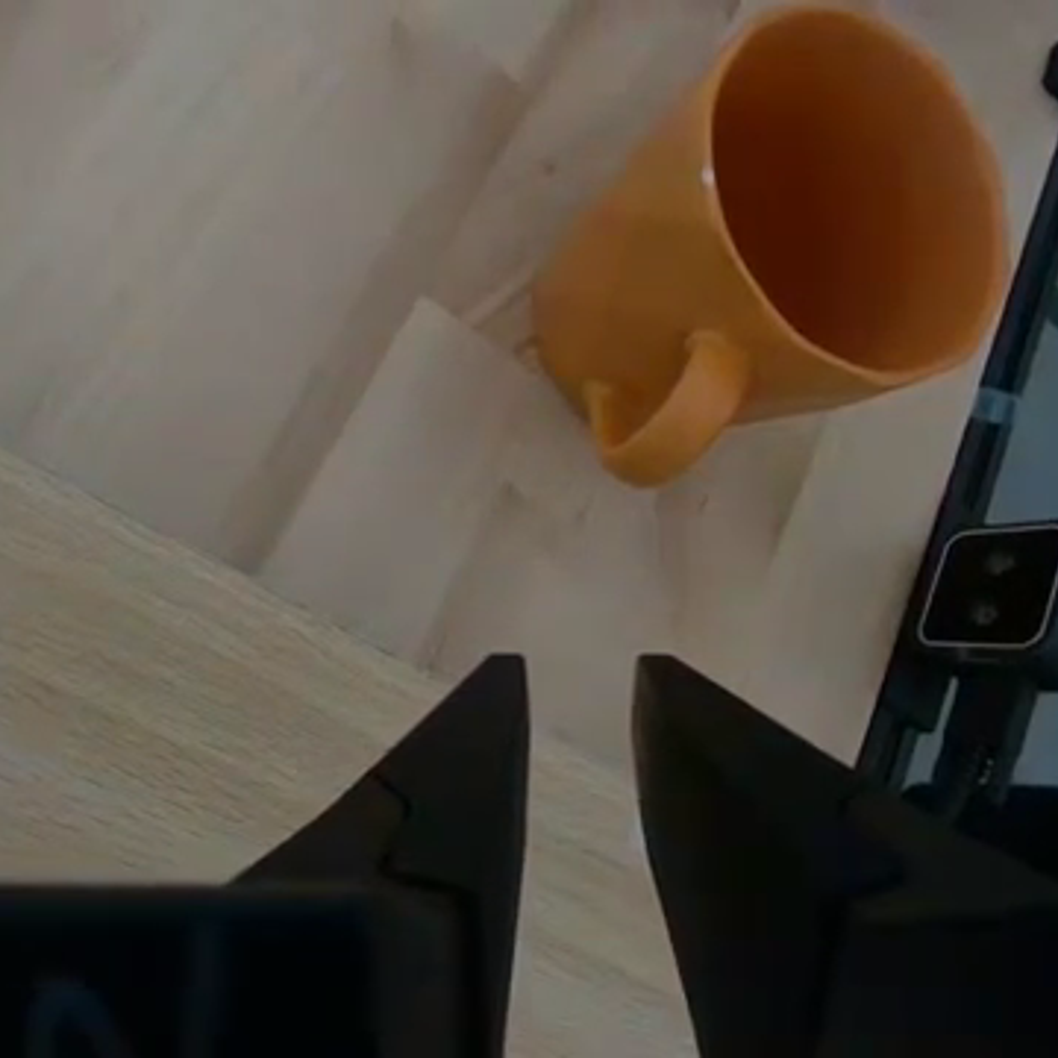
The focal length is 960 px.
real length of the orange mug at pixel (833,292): 12.3 centimetres
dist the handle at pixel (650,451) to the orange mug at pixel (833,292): 9.4 centimetres
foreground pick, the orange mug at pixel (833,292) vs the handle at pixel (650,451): The handle
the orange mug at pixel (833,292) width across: 7.6 centimetres
